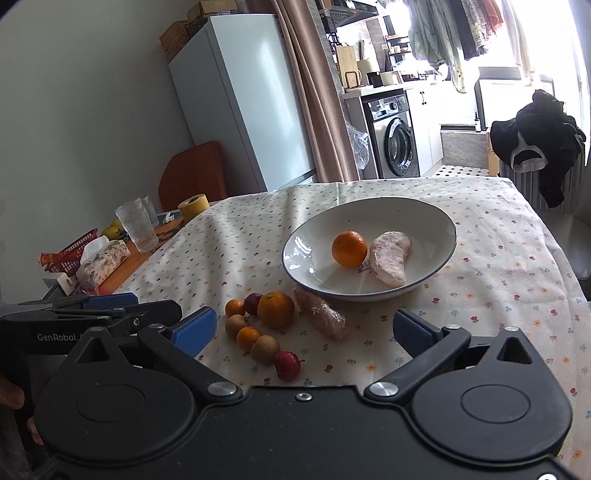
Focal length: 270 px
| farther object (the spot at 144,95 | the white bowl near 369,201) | spot at 144,95 |
